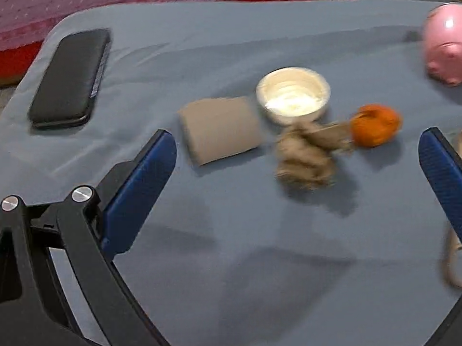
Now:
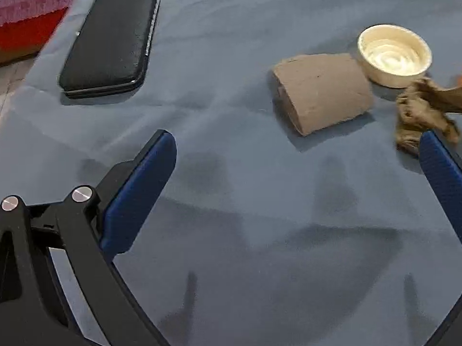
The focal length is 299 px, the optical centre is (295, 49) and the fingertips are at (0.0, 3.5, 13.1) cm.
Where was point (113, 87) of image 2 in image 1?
[67, 122]
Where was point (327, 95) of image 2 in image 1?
[221, 133]
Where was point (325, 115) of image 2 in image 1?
[218, 149]
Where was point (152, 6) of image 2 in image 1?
[101, 53]
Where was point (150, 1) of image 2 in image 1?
[100, 49]
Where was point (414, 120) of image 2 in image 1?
[288, 157]
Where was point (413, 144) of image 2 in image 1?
[286, 177]
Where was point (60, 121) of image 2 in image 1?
[28, 148]
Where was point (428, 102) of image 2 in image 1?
[306, 141]
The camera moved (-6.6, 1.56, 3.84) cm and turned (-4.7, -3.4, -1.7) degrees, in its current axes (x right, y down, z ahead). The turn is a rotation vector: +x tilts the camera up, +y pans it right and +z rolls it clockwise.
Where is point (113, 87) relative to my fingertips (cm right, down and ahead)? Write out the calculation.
In image 1: (67, 122)
Lens distortion: too large to triangulate
Depth ≈ 19.3 cm
Right of the camera ≈ -13.7 cm
Down from the camera ≈ 2.9 cm
From the fingertips = (right, down, depth) - fingertips = (-13.7, 2.9, 19.3) - (0.0, 3.5, 13.1) = (-13.7, -0.6, 6.2) cm
Would closing now pinch that exact spot? no
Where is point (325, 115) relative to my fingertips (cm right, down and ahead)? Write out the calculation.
In image 1: (218, 149)
Lens distortion: too large to triangulate
Depth ≈ 18.0 cm
Right of the camera = (x - centre x) * depth / focal length = (325 - 295) * 18.0 / 299 = 1.8 cm
Down from the camera = (y - centre y) * depth / focal length = (115 - 49) * 18.0 / 299 = 4.0 cm
From the fingertips = (right, down, depth) - fingertips = (1.8, 4.0, 18.0) - (0.0, 3.5, 13.1) = (1.8, 0.5, 4.9) cm
Would closing now pinch that exact spot? no
